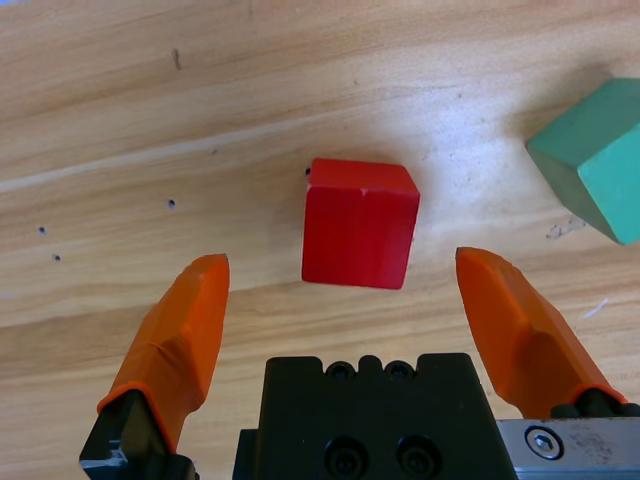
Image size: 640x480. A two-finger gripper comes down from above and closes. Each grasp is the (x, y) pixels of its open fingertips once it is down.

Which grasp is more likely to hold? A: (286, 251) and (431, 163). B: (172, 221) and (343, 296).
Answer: A

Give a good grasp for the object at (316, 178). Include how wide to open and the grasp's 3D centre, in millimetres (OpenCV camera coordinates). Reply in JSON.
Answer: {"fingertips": [[281, 203], [424, 216]], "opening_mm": 62, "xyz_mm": [15, -14, 170]}

